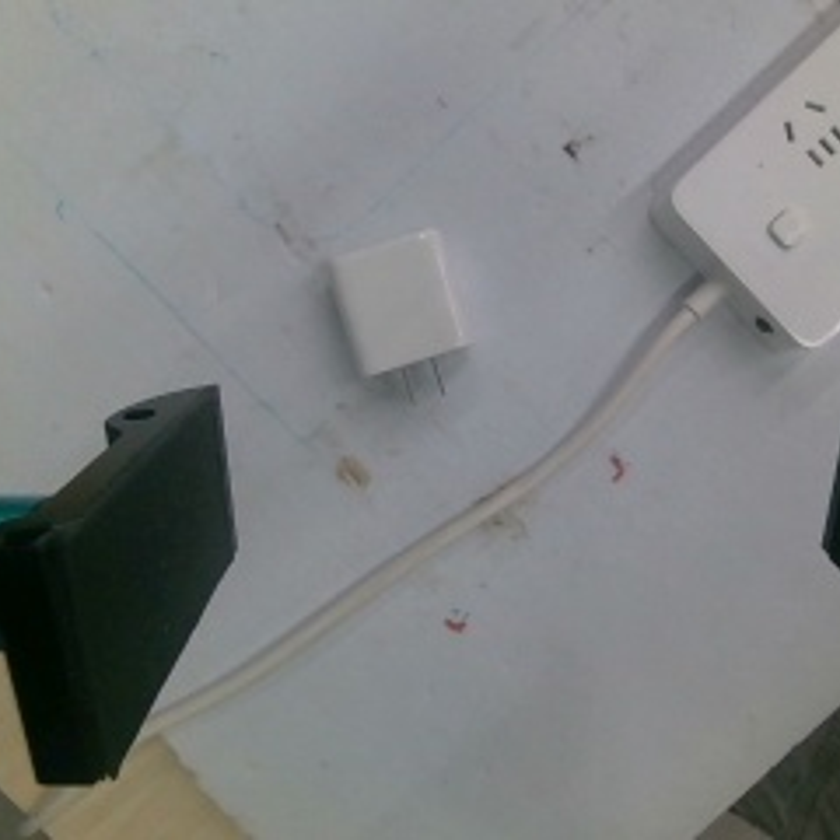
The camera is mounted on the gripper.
the small white adapter block at (393, 288) width (real) ... 4.4 cm
